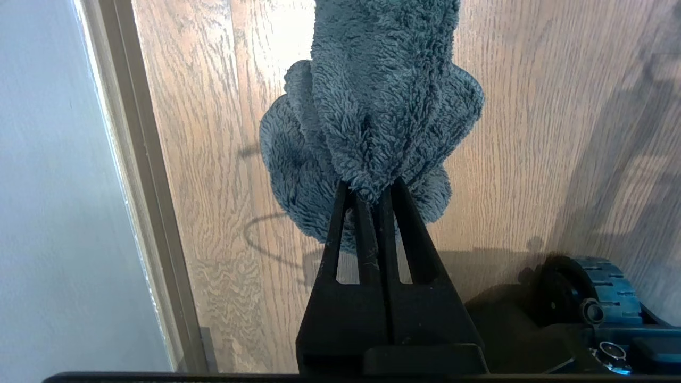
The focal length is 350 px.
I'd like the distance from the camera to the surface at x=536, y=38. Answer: 44.2 centimetres
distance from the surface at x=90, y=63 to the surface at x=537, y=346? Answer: 60.0 centimetres
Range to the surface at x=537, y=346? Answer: 40.0 centimetres
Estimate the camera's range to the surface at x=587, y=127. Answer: 48.8 centimetres
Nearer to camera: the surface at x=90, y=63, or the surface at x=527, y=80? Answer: the surface at x=90, y=63
